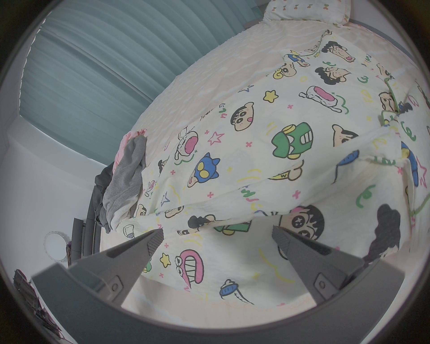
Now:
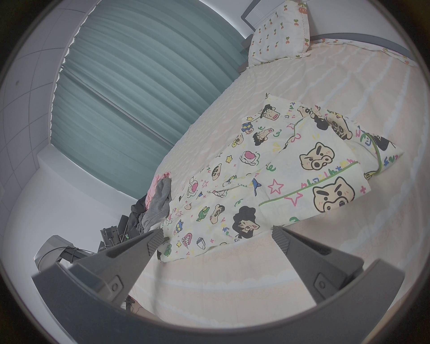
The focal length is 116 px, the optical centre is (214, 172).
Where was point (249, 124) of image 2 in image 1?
[298, 57]
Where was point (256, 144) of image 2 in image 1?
[328, 82]
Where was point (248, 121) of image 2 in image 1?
[295, 54]
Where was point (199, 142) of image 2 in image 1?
[192, 86]
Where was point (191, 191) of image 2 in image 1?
[183, 152]
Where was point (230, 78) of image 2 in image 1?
[234, 31]
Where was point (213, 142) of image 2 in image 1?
[223, 78]
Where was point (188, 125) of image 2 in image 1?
[173, 77]
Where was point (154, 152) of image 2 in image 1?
[129, 110]
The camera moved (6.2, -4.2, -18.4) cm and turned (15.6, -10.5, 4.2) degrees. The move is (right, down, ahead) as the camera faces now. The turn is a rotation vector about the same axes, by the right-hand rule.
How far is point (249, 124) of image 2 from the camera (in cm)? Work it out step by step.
Match in image 1: (298, 57)
Lens distortion: too large to triangulate
Depth by eye ≈ 33.9 cm
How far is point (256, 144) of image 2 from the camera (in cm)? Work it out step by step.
Match in image 1: (328, 82)
Lens distortion: too large to triangulate
Depth by eye ≈ 28.0 cm
